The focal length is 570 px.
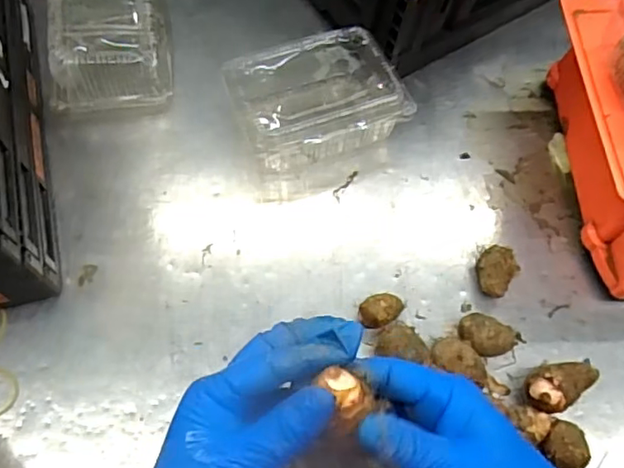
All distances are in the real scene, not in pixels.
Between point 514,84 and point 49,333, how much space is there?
58.1cm

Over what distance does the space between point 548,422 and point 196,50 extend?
56.2 cm

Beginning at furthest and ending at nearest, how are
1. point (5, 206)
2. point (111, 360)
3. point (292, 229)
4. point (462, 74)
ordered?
point (462, 74) → point (292, 229) → point (111, 360) → point (5, 206)

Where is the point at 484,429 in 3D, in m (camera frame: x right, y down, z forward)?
(0.085, 0.097, 0.283)

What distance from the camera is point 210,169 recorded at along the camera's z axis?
62.2 centimetres

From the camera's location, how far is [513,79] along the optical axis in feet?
2.278

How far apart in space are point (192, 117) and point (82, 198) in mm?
151

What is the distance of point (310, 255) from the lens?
0.575m

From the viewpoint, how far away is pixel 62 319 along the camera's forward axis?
54.0 centimetres

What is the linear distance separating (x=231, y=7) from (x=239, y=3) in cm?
1.2

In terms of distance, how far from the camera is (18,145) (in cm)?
52.5

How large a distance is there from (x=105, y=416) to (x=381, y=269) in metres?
0.291

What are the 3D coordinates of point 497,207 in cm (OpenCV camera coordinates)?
(19.8, -2.9, 61.2)

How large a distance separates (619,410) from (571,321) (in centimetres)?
8.9

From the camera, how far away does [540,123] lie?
66.2 centimetres

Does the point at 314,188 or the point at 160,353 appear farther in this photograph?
the point at 314,188

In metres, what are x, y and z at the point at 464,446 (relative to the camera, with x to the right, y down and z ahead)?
(0.074, 0.103, 0.277)

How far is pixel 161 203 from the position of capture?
1.947 feet

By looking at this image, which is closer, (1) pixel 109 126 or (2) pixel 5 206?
(2) pixel 5 206

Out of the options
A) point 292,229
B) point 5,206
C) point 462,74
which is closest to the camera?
point 5,206

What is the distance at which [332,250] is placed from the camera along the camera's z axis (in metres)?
0.576

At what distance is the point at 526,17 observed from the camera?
2.419 feet

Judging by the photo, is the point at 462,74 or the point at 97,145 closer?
the point at 97,145
